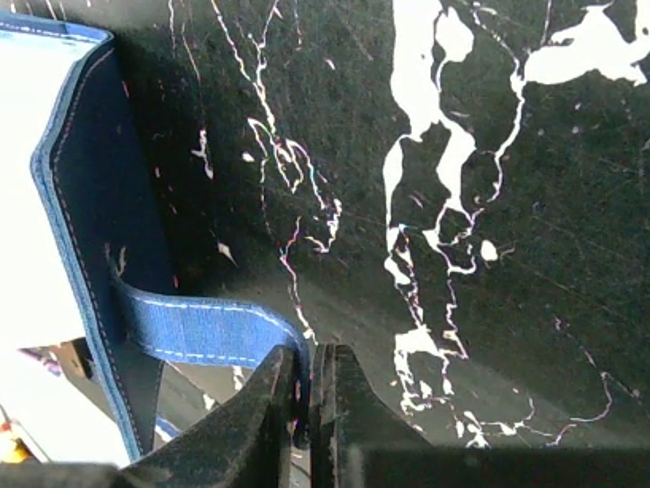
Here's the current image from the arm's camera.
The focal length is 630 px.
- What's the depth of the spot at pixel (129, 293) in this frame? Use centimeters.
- 16.5 centimeters
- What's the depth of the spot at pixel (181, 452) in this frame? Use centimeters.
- 7.9 centimeters
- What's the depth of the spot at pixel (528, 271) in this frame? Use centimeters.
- 12.5 centimeters
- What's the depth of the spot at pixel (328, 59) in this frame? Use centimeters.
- 13.4 centimeters
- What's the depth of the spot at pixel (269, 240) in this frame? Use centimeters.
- 18.3 centimeters
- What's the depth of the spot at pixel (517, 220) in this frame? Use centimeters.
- 12.1 centimeters
